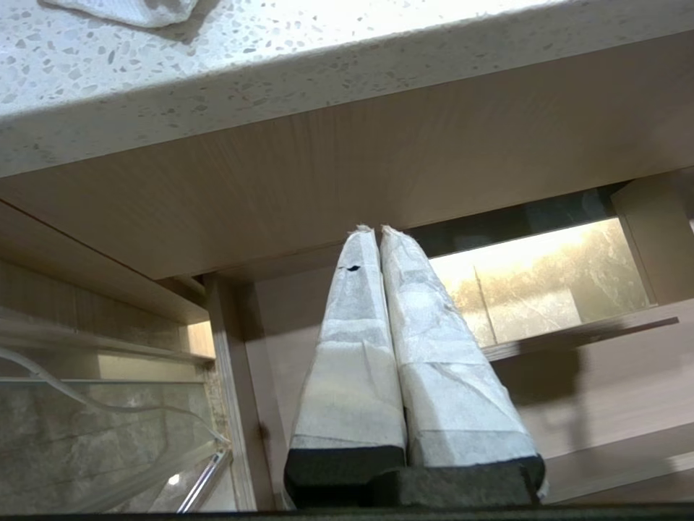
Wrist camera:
> Can you measure the spot at column 225, row 359 to the spot at column 583, row 79, in m? No need to be exact. Reply in plain English.
The distance of the spot at column 225, row 359 from the spot at column 583, row 79 is about 0.48 m.
> I want to know how far the spot at column 583, row 79 is from the camera. Report lengths in m. No need to be exact. Reply in plain English.
The depth at the spot at column 583, row 79 is 0.28 m.
> For my depth test, please say which of the spot at column 225, row 359 and the spot at column 630, row 391 is the farther object. Reply in plain English.
Of the spot at column 225, row 359 and the spot at column 630, row 391, the camera is farther from the spot at column 630, row 391.
